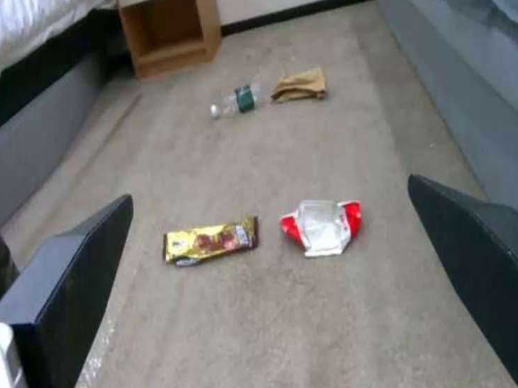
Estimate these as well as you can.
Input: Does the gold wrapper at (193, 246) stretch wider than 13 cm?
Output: No.
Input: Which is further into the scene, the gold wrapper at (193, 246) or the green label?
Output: Farther: the green label
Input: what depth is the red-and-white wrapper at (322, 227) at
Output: About 66.7 cm from the camera.
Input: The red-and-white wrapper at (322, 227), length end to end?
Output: Roughly 14.9 cm at its longest.
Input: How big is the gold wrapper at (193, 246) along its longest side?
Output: 20.1 cm, roughly.
